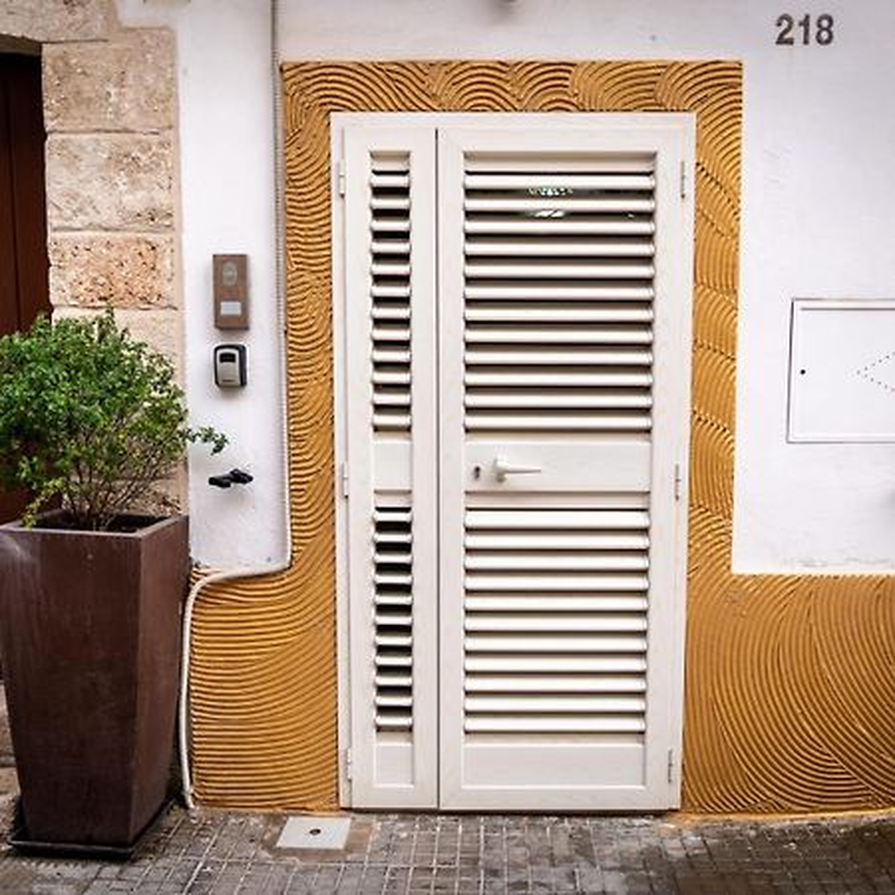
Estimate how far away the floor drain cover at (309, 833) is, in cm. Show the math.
Opposite edges: (280, 832), (349, 834)
Real span ≈ 24.9 cm
Span in pixels = √((349 - 280)² + (834 - 832)²) = 69 px
Focal length ≈ 1060 px
Distance from the camera = focal length × real span / span in pixels = 1060 × 24.9 / 69 = 382.5 cm
